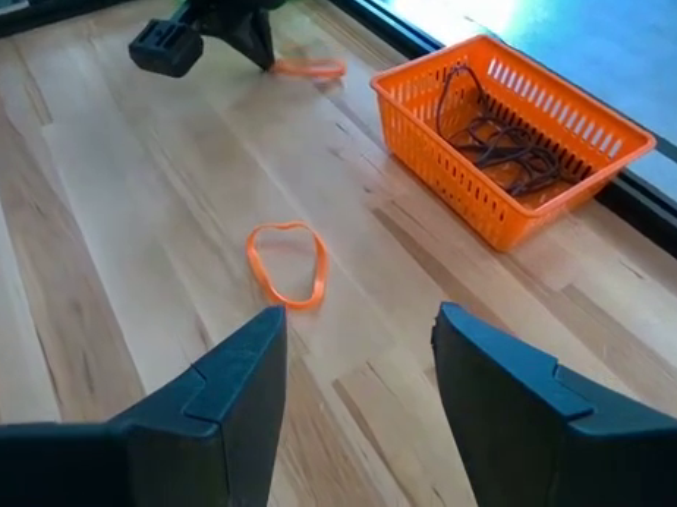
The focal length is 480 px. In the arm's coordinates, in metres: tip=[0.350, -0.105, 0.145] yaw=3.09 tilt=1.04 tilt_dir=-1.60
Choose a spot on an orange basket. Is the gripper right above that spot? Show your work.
Orange basket: at (597, 141)
Spot straight below the gripper: (355, 482)
Error right in the image: about 0.170 m
Error up in the image: about 0.197 m
Image right, in the arm's axes = (cos(yaw), sin(yaw)) = (cos(3.09), sin(3.09)) = (-0.999, 0.052)
Image up, in the arm's axes = (-sin(yaw), cos(yaw)) = (-0.052, -0.999)
Move = error right * image right + error up * image up = 0.170 * (-0.999, 0.052) + 0.197 * (-0.052, -0.999) = (-0.180, -0.188) m
Goal = tip + move = (0.350, -0.105) + (-0.180, -0.188) = (0.170, -0.293) m
Distance to move = sqrt((-0.180)^2 + (-0.188)^2) = 0.260 m
Lined up (within 0.02 m)? 0.260 >= 0.02, so no
